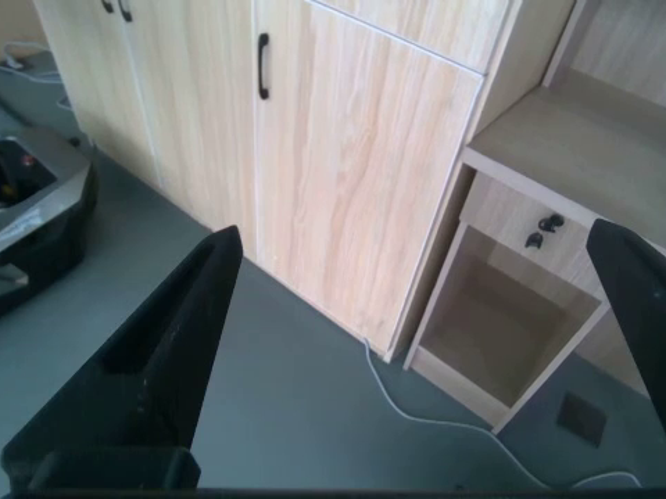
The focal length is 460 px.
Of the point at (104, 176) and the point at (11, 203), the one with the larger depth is the point at (104, 176).
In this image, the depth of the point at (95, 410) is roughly 77 mm.
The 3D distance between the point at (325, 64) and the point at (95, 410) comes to 687 mm.
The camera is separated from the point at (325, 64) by 693 mm.
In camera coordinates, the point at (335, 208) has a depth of 846 mm.
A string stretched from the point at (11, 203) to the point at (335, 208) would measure 775 mm.
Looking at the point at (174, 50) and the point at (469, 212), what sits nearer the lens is the point at (469, 212).
